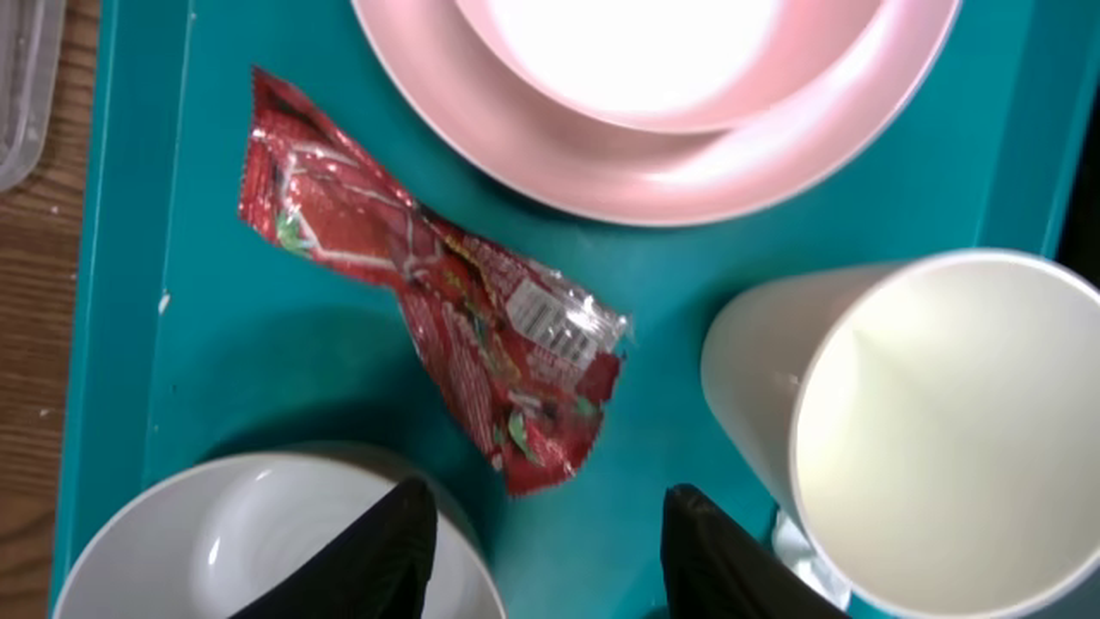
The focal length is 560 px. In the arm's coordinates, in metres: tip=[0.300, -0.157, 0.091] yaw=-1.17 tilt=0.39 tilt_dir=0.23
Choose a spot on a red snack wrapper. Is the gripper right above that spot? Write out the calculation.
Red snack wrapper: at (518, 336)
Going straight down, the gripper lands at: (536, 443)
Error right in the image ≈ -0.004 m
Error up in the image ≈ 0.021 m
Image right, in the arm's axes = (cos(yaw), sin(yaw)) = (cos(-1.17), sin(-1.17)) = (0.390, -0.921)
Image up, in the arm's axes = (-sin(yaw), cos(yaw)) = (0.921, 0.390)
Move = error right · image right + error up · image up = -0.004 · (0.390, -0.921) + 0.021 · (0.921, 0.390) = (0.018, 0.012) m
New position = tip + move = (0.300, -0.157) + (0.018, 0.012) = (0.318, -0.145) m
Length of the move = √(0.018² + 0.012²) = 0.022 m
Lined up (within 0.02 m)? 0.022 ≥ 0.02, so no
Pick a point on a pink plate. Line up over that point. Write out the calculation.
Pink plate: at (616, 174)
Going straight down, the gripper lands at: (536, 443)
Error right in the image ≈ 0.026 m
Error up in the image ≈ 0.070 m
Image right, in the arm's axes = (cos(yaw), sin(yaw)) = (cos(-1.17), sin(-1.17)) = (0.390, -0.921)
Image up, in the arm's axes = (-sin(yaw), cos(yaw)) = (0.921, 0.390)
Move = error right · image right + error up · image up = 0.026 · (0.390, -0.921) + 0.070 · (0.921, 0.390) = (0.075, 0.003) m
New position = tip + move = (0.300, -0.157) + (0.075, 0.003) = (0.375, -0.154) m
Length of the move = √(0.075² + 0.003²) = 0.075 m
Lined up to begin with (within 0.02 m)? 0.075 ≥ 0.02, so no
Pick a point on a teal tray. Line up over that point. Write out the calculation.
Teal tray: at (272, 363)
Going straight down, the gripper lands at: (536, 443)
Error right in the image ≈ -0.085 m
Error up in the image ≈ 0.009 m
Image right, in the arm's axes = (cos(yaw), sin(yaw)) = (cos(-1.17), sin(-1.17)) = (0.390, -0.921)
Image up, in the arm's axes = (-sin(yaw), cos(yaw)) = (0.921, 0.390)
Move = error right · image right + error up · image up = -0.085 · (0.390, -0.921) + 0.009 · (0.921, 0.390) = (-0.025, 0.082) m
New position = tip + move = (0.300, -0.157) + (-0.025, 0.082) = (0.275, -0.075) m
Length of the move = √((-0.025)² + 0.082²) = 0.086 m
Lined up to begin with (within 0.02 m)? 0.086 ≥ 0.02, so no
